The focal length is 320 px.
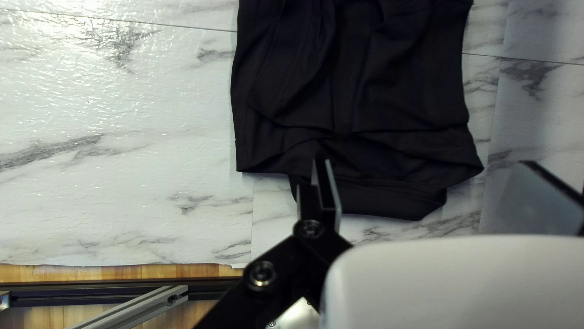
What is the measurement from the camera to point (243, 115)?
358 millimetres

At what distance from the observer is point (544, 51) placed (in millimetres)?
415

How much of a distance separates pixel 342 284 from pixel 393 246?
0.056ft

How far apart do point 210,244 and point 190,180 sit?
0.267ft

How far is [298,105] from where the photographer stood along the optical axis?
370 millimetres

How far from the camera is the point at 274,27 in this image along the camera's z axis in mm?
351

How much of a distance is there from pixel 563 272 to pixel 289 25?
33.7 centimetres

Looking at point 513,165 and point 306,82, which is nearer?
point 306,82

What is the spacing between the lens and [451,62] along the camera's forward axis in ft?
1.261

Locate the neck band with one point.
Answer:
(389, 198)

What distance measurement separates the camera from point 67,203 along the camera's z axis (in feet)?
1.170

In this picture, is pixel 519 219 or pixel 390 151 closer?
pixel 519 219

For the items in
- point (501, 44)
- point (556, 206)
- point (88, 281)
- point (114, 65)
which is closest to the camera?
point (556, 206)

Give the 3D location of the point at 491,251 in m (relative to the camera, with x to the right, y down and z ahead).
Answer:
(0.050, 0.020, 0.076)

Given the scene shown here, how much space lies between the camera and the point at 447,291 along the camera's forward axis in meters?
0.067

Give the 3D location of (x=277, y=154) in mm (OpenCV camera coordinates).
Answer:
(-6, -13, 365)

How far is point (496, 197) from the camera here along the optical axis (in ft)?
1.422
